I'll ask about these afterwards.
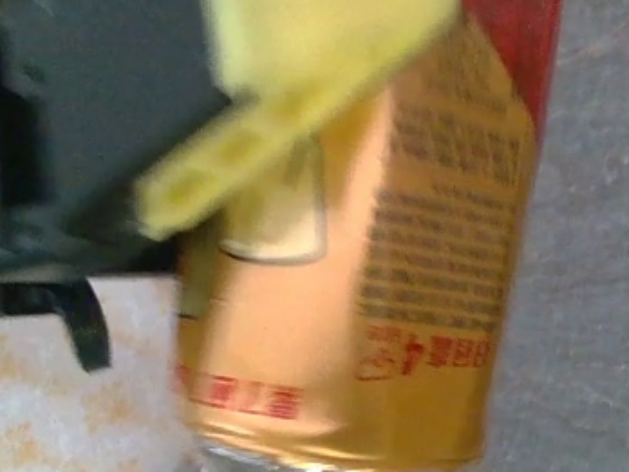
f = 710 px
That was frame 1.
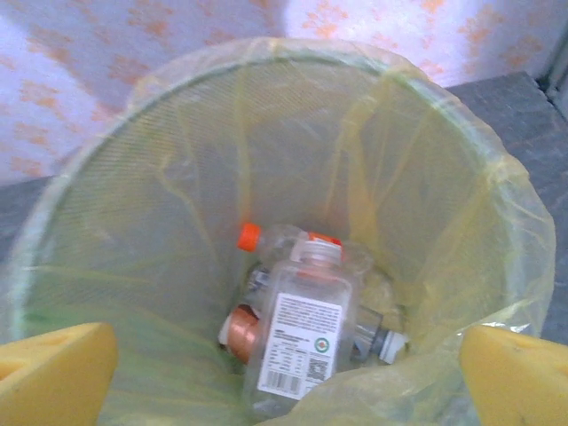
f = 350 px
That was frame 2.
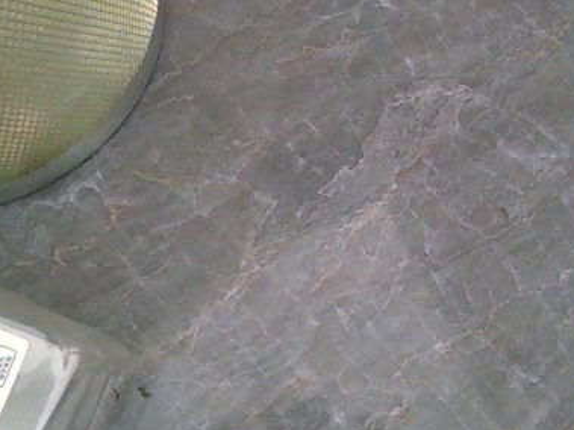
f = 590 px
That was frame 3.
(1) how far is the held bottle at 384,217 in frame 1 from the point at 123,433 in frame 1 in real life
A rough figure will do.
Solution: 720mm
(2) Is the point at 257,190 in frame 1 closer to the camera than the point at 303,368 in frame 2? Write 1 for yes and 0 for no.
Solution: 1
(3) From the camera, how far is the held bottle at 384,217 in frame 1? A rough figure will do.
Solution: 115mm
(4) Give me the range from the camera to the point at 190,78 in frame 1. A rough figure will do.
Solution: 100mm
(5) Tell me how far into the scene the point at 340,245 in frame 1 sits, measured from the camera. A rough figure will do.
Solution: 116mm
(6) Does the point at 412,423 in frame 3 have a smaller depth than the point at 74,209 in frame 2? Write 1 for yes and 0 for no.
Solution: 0
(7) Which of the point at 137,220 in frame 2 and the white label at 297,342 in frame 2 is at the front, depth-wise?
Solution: the point at 137,220 in frame 2
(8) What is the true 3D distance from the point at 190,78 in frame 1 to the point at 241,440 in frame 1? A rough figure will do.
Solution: 59mm
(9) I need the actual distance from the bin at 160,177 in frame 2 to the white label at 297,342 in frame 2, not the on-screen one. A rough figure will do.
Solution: 177mm
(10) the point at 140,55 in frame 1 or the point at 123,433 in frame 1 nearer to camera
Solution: the point at 140,55 in frame 1
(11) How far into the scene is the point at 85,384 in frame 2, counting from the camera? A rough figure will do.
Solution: 81mm
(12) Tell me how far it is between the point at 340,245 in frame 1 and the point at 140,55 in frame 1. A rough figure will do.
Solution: 41mm
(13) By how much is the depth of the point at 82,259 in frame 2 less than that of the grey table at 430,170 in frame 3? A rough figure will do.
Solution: 82mm
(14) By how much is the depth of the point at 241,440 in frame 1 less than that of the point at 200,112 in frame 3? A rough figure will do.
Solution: 185mm
